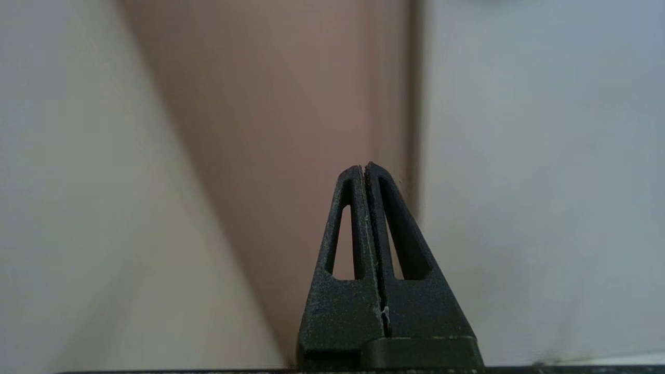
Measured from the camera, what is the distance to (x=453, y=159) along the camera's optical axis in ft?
1.349

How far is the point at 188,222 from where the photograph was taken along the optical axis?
0.424m

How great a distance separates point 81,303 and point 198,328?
7.15 inches

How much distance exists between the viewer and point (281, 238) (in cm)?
60.2

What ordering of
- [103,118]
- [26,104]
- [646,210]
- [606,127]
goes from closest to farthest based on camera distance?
1. [26,104]
2. [103,118]
3. [606,127]
4. [646,210]

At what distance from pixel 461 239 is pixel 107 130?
0.446 metres

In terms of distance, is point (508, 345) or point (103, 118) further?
point (508, 345)

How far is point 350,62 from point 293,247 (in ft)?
1.117

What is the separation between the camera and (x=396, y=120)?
0.460 meters

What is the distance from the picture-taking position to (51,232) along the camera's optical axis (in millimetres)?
235

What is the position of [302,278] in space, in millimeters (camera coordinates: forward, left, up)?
(665, 60, -175)

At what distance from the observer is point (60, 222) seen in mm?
242

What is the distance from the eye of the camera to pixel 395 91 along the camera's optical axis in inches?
17.25

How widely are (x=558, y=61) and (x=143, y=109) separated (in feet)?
1.460

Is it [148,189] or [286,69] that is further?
[286,69]

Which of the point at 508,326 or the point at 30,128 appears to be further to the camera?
the point at 508,326

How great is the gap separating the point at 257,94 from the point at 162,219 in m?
0.196

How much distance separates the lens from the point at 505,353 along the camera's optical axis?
716mm

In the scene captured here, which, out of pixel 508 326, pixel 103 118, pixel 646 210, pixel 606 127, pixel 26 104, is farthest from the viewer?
pixel 508 326

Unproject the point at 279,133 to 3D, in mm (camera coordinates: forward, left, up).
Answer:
(479, 75, 79)

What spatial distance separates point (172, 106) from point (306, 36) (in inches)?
8.15

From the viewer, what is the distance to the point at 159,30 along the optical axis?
39.9 centimetres

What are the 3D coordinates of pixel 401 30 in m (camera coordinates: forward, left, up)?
(0.393, -0.080, 0.185)
